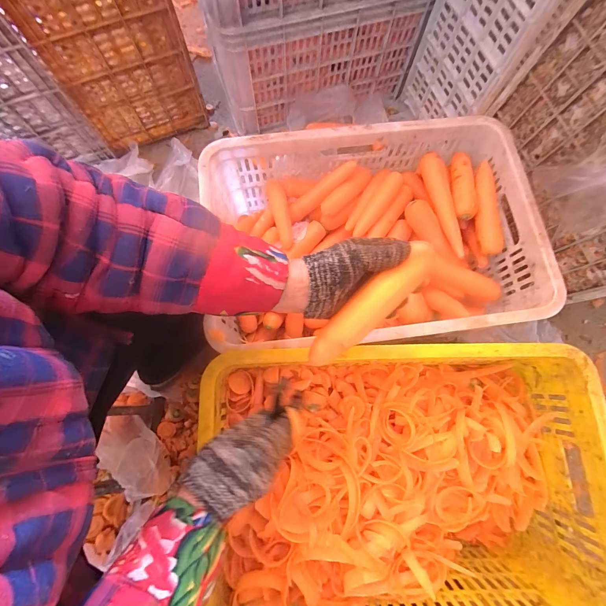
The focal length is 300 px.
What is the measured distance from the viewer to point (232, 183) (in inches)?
22.74

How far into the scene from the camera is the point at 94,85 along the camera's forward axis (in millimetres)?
634

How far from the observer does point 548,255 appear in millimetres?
459

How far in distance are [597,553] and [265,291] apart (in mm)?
552

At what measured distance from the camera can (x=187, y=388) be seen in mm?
670

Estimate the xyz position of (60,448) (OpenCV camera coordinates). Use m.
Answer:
(-0.157, 0.094, 0.196)

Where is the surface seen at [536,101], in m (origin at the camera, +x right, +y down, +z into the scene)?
(0.397, -0.343, 0.517)

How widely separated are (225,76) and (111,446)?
0.83 metres

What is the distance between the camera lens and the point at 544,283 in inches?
18.34

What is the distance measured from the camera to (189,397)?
665 millimetres

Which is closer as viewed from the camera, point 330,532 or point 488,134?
point 330,532

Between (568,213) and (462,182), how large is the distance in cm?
19.4

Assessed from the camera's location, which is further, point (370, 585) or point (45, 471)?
point (370, 585)

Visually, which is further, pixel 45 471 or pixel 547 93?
pixel 547 93

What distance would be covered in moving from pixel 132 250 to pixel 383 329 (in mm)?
322

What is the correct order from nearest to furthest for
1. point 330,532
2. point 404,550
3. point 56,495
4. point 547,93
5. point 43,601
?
point 43,601
point 56,495
point 330,532
point 404,550
point 547,93

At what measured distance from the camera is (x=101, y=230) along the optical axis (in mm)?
232

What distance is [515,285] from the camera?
519 millimetres

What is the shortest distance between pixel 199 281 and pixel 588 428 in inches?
20.64

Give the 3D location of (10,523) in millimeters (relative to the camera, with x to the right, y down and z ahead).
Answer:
(-164, 124, 170)

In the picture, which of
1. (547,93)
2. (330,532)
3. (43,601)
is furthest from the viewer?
(547,93)

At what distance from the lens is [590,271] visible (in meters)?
0.54

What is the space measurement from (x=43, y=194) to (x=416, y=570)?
56.8cm
